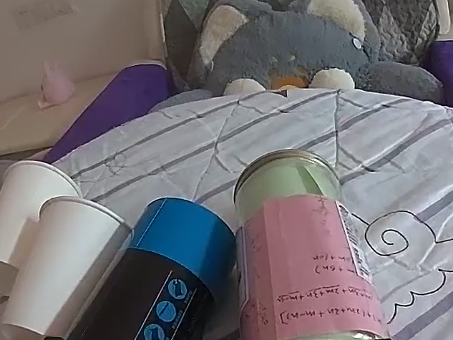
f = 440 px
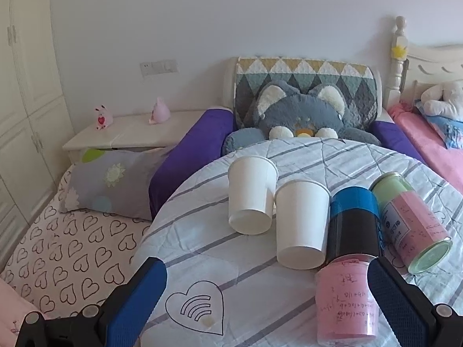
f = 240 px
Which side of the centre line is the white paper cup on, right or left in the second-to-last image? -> left
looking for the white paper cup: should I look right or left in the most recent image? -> right
